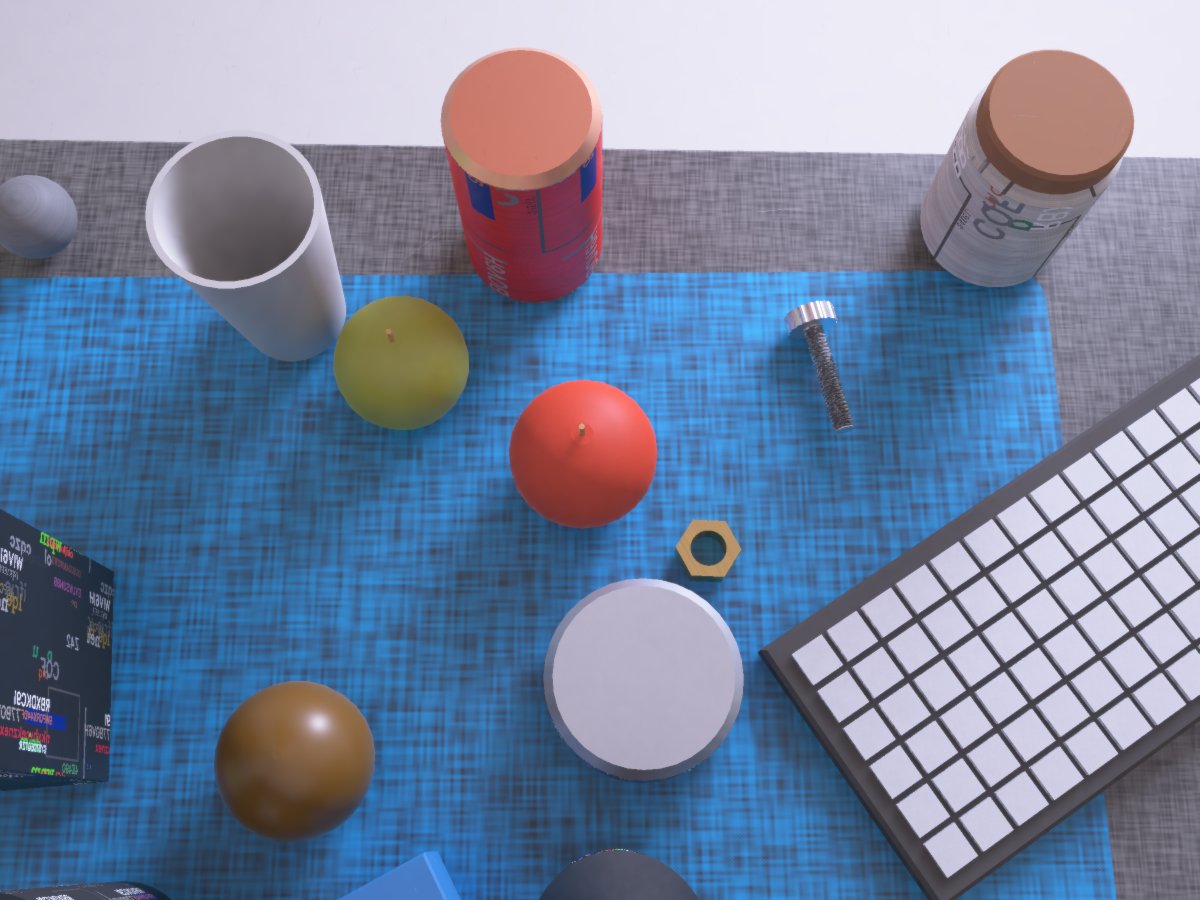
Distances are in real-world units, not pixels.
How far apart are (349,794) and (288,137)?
4.388 feet

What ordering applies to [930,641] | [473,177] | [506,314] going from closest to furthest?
1. [473,177]
2. [930,641]
3. [506,314]

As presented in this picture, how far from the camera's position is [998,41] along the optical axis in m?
1.74

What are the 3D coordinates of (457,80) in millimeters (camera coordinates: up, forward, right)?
(152, 530, -58)

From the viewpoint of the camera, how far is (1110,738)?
1.828 feet

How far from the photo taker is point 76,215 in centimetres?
62.8

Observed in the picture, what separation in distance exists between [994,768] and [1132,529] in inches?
4.98

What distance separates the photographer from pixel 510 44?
5.707 ft

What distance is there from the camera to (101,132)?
66.97 inches

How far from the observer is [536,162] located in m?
0.52

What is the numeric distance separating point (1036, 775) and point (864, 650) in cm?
8.8

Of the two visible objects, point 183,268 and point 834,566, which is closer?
point 183,268

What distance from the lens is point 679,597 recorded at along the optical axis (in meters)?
0.55

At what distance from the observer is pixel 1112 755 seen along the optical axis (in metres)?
0.55

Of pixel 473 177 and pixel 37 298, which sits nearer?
pixel 473 177

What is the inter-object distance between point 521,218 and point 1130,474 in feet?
0.99

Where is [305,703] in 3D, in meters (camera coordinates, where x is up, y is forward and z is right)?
(-0.102, 0.520, -0.119)
